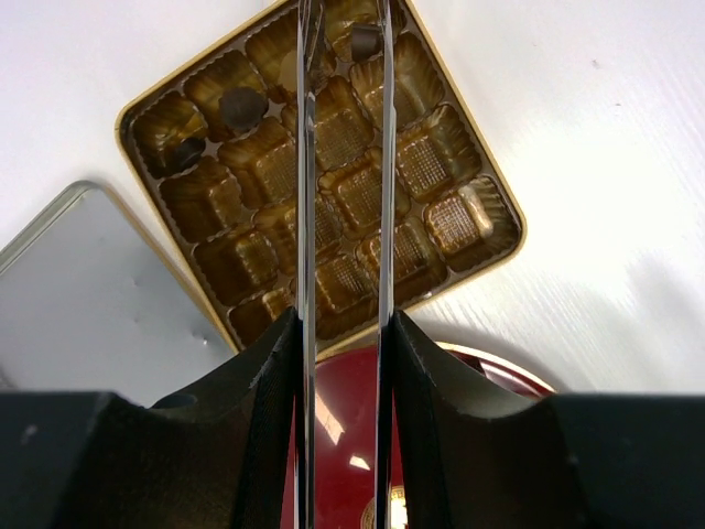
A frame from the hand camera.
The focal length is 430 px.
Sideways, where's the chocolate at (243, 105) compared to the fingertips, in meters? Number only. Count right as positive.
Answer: -0.060
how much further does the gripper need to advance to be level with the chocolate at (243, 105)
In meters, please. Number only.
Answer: 0.155
